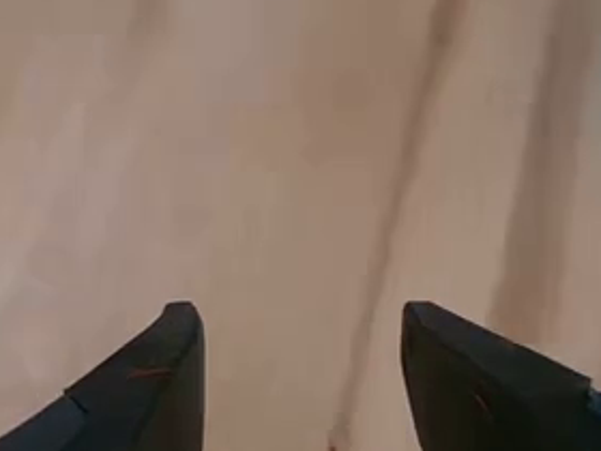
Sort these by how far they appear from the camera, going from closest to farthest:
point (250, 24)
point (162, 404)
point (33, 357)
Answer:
point (162, 404) < point (33, 357) < point (250, 24)

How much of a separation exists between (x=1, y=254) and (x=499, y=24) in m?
0.216

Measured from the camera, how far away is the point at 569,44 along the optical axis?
0.303 metres

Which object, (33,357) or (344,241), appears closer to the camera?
(33,357)

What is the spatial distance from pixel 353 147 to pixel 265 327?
0.250 feet

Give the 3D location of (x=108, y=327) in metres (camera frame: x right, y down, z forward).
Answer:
(-0.065, 0.034, 0.229)

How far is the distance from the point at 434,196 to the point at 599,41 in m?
0.108

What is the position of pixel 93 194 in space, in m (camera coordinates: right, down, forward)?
(-0.072, -0.011, 0.237)

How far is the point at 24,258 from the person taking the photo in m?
0.226

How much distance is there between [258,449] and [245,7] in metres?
0.163

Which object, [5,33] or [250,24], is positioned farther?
[250,24]

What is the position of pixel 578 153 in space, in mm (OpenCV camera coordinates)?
(111, -29, 292)

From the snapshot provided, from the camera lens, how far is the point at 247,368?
23.8 centimetres

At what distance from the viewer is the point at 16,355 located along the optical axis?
8.62 inches

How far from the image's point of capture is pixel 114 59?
9.80 inches

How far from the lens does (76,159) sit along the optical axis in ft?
0.780

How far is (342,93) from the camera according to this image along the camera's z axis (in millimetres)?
270

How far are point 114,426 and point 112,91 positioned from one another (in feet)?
0.653

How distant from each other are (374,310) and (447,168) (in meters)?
0.064

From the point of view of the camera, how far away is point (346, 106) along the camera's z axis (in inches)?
10.61

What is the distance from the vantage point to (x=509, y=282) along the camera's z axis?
272mm

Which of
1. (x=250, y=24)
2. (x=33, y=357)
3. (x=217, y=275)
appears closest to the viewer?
(x=33, y=357)

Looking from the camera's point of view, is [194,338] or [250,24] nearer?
[194,338]
